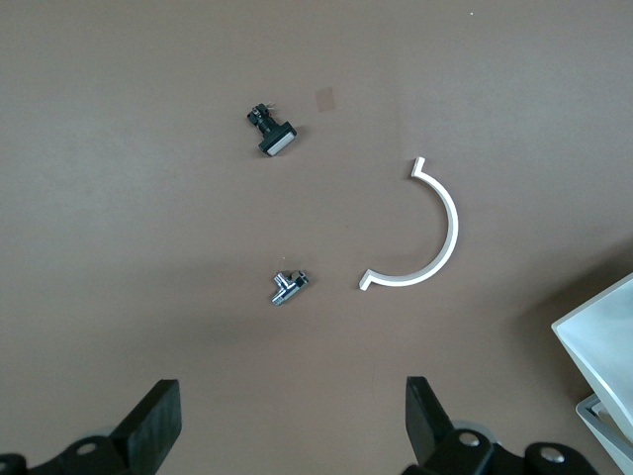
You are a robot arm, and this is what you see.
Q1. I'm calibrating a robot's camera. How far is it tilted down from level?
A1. 82°

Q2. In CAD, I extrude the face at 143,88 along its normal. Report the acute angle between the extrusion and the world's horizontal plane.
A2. 90°

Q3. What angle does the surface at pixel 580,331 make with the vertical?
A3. 84°

